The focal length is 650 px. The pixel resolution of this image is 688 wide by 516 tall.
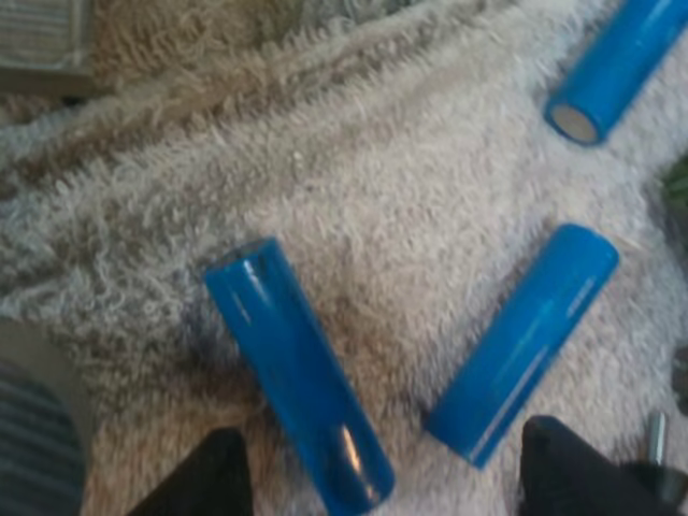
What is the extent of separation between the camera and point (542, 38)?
172 mm

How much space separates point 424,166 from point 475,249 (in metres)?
0.03

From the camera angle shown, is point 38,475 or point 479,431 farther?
point 479,431

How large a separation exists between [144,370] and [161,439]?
1.6 centimetres

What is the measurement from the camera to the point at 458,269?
0.554 feet

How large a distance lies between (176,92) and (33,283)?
49mm

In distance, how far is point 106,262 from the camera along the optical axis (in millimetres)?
139

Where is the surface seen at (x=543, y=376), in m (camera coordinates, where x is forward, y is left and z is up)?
(0.181, -0.051, -0.029)

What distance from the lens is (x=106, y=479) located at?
0.467ft

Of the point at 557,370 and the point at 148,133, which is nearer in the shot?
the point at 148,133

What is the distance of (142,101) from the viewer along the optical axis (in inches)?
5.45

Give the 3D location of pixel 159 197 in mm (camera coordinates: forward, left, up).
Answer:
(141, 42, 16)

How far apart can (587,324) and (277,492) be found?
0.10 metres

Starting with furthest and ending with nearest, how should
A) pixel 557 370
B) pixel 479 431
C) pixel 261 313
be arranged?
1. pixel 557 370
2. pixel 479 431
3. pixel 261 313

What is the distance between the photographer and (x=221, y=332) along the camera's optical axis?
0.488ft

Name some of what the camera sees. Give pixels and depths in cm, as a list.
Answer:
- blue cells (296, 372): 13.9 cm

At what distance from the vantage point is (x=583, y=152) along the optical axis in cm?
17.9

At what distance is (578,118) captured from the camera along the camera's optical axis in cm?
16.5
